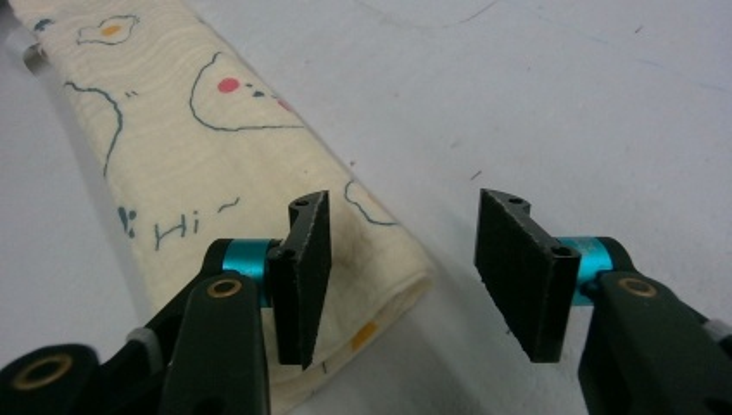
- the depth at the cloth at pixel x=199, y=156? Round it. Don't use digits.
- thirteen centimetres
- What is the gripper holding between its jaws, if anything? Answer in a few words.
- Nothing
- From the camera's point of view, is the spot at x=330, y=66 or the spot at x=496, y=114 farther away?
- the spot at x=330, y=66
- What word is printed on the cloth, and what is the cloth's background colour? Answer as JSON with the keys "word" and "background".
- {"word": "Hi", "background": "cream"}
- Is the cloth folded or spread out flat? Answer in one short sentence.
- The cloth is folded.
